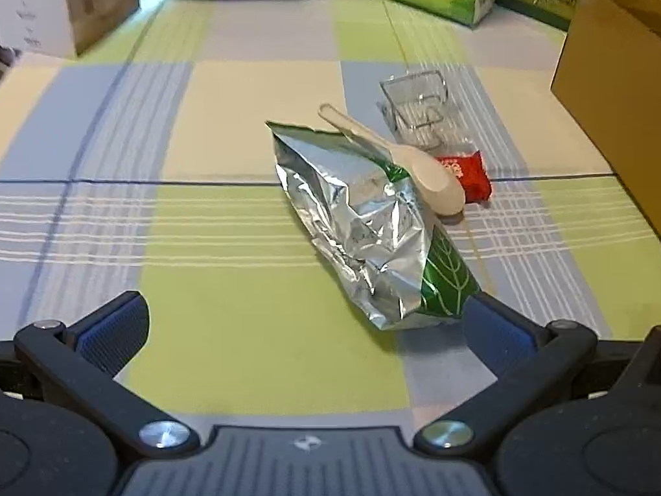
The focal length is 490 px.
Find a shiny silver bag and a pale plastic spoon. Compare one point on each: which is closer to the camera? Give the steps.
Shiny silver bag: pixel (369, 233), depth ≈ 27.3 cm
Pale plastic spoon: pixel (407, 162), depth ≈ 33.4 cm
Compare the depths: 27.3 < 33.4
Answer: shiny silver bag
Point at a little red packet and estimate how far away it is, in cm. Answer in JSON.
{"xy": [466, 175], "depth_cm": 33.8}
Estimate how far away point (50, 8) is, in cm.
42.5
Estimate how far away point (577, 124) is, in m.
0.428
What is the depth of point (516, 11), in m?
0.621
